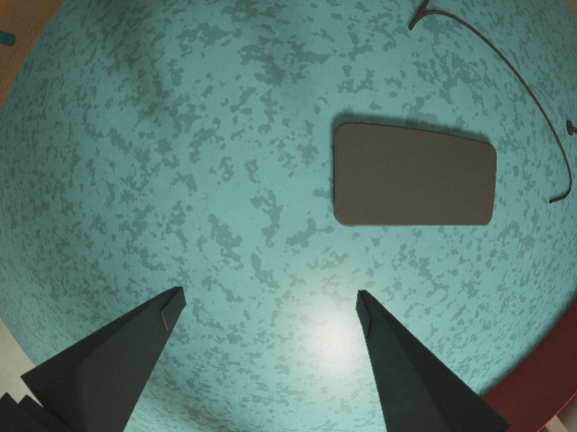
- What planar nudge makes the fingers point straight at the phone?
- right 98 millimeters / up 55 millimeters
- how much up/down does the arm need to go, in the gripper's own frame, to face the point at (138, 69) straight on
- up 152 millimeters
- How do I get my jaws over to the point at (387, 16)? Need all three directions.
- right 88 millimeters / up 195 millimeters / forward 83 millimeters
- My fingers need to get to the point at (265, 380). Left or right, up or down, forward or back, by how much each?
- left 18 millimeters / down 153 millimeters / forward 76 millimeters
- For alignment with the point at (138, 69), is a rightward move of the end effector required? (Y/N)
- N
